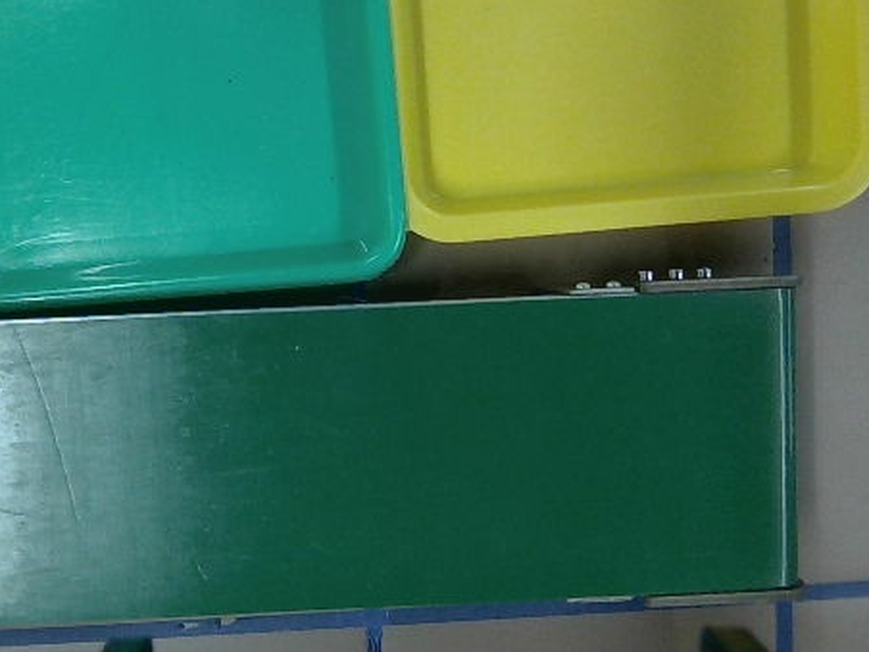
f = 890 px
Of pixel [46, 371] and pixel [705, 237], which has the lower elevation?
Pixel [705, 237] is lower.
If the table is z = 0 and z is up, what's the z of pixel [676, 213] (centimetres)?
It's 2.9 cm up.
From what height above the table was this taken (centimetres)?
It's 49.9 cm up.
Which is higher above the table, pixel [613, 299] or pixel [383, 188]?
It's pixel [613, 299].
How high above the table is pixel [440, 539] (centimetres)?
Its height is 6.5 cm.
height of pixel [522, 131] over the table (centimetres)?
Its height is 0.0 cm.
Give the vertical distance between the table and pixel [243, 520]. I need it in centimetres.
It's 6.3 cm up.
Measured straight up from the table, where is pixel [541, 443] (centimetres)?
It's 6.6 cm up.
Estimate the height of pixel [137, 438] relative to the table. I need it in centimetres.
It's 6.3 cm up.
